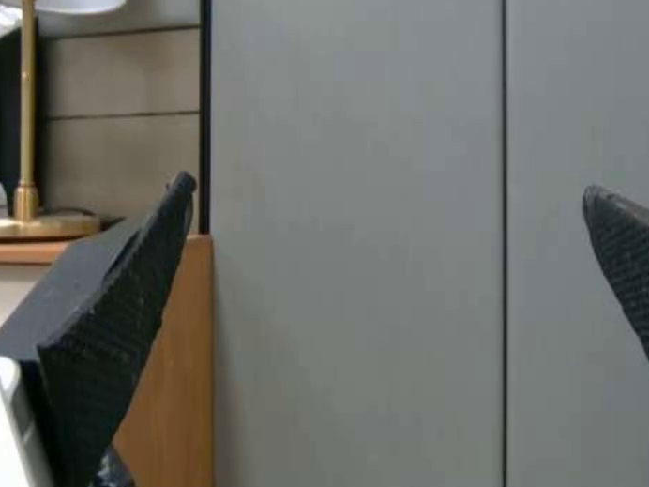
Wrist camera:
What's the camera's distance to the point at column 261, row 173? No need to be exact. 856 millimeters
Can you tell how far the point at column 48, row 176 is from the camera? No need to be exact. 972 millimeters
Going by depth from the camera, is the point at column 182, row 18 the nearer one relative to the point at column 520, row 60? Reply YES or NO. NO
